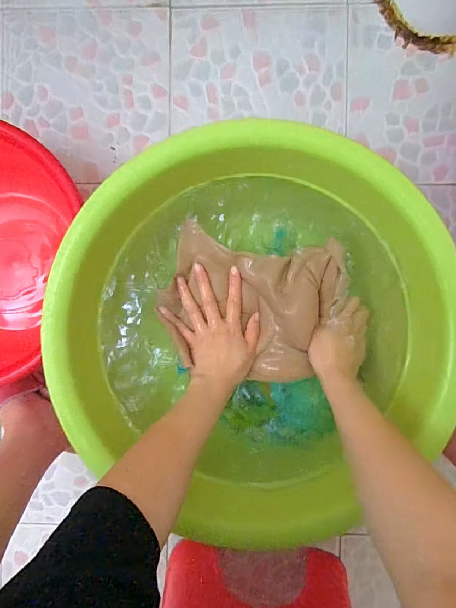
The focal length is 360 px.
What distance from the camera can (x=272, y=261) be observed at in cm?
47.5

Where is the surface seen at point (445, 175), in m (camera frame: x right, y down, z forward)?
(0.359, -0.213, 0.589)

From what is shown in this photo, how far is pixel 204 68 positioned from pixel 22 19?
0.32 metres

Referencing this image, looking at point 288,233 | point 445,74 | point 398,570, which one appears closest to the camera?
point 398,570

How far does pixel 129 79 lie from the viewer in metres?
0.60

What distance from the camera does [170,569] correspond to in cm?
58.8

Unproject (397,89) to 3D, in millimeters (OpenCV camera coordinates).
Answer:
(279, -353, 586)

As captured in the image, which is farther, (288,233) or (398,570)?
(288,233)

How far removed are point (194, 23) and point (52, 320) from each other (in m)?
0.54

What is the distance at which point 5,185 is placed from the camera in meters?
0.65

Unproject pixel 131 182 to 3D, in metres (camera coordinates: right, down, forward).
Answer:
(-0.117, -0.148, 0.432)

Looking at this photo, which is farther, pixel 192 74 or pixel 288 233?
pixel 192 74

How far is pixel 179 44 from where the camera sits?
23.48 inches

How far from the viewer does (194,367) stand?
1.565 ft

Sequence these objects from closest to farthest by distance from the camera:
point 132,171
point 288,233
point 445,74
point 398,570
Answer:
point 398,570 → point 132,171 → point 288,233 → point 445,74

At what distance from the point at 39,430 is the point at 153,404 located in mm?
172

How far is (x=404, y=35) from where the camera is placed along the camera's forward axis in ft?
1.89

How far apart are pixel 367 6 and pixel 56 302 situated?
0.66m

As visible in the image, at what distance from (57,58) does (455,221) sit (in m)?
0.73

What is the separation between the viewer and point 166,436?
35.7cm

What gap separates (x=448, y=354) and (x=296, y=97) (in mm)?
467

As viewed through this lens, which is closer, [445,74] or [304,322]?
[304,322]

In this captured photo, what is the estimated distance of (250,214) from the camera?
0.48 metres
